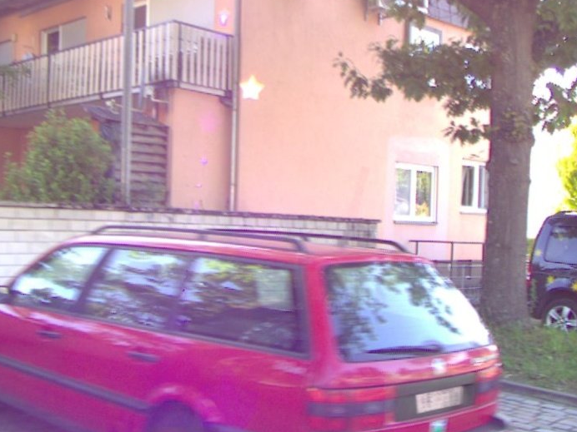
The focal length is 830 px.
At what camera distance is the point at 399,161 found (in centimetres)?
1933

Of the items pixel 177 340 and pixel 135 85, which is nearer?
pixel 177 340

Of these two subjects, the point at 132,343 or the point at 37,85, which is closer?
the point at 132,343

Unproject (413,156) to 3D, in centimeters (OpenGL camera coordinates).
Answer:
(282, 131, -1961)

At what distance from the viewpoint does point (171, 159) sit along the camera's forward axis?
1449 centimetres

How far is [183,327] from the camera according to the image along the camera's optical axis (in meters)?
4.31

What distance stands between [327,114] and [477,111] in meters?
5.68

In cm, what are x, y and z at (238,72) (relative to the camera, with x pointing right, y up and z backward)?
(-95, 254, -1533)

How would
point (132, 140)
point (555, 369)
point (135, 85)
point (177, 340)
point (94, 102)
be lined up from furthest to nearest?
point (94, 102), point (135, 85), point (132, 140), point (555, 369), point (177, 340)

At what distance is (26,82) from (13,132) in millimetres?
3122

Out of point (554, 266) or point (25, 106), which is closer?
point (554, 266)

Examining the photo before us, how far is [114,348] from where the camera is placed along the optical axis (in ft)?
15.0

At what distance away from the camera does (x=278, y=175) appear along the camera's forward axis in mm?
16162

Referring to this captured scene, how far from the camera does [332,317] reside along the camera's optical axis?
3797 mm

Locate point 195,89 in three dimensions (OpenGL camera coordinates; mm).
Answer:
(-1688, 2189, -14830)

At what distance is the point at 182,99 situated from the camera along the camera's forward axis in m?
14.6

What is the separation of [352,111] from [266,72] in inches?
104

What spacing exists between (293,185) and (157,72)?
11.6 feet

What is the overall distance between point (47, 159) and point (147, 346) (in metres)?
8.99

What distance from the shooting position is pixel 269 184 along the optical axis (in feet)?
52.4

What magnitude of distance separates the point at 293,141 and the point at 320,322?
12.8 meters

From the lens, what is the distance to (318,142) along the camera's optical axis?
55.7 ft

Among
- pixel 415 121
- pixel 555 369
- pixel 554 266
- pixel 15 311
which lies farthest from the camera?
pixel 415 121
